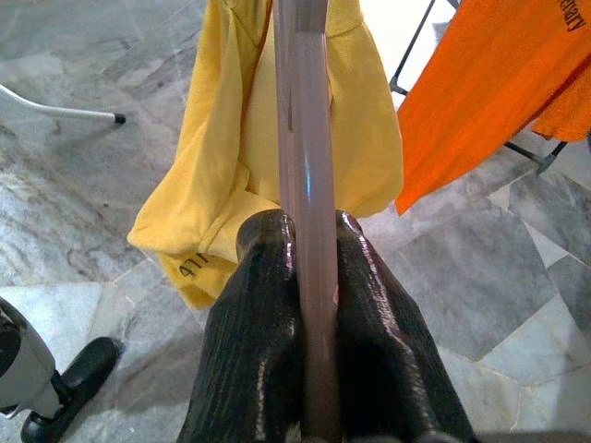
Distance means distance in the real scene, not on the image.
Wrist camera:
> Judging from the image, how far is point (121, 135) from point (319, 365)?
Roughly 111.5 centimeters.
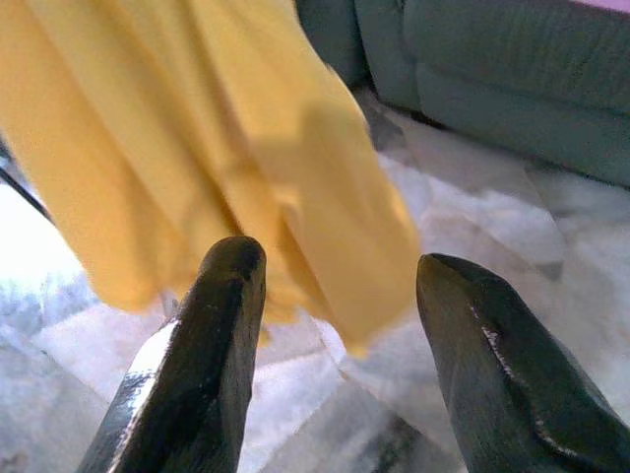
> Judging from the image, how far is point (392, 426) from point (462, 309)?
Roughly 71.3 centimeters.
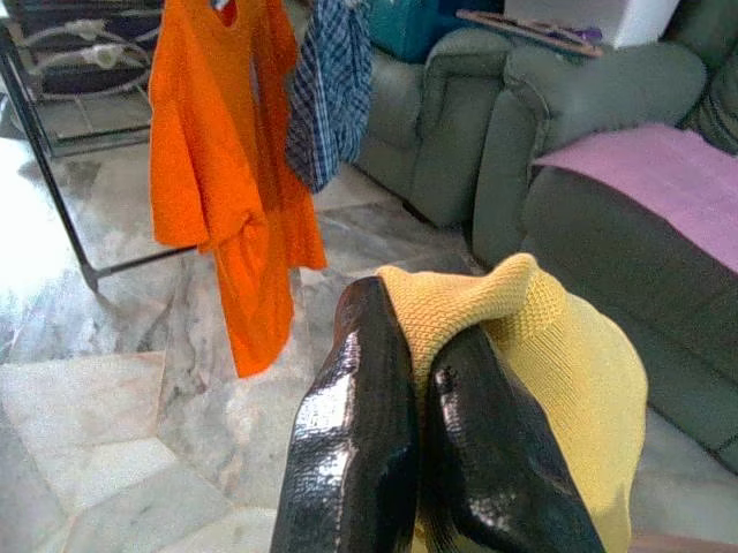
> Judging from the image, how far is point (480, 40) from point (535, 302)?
Roughly 117.1 centimeters.
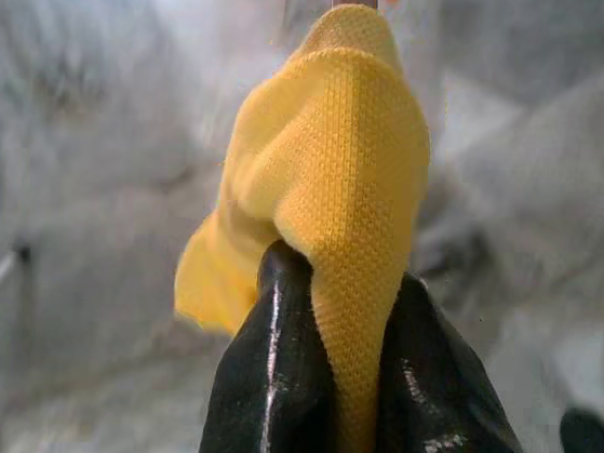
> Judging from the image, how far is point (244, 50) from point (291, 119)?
Roughly 84.9 centimeters.
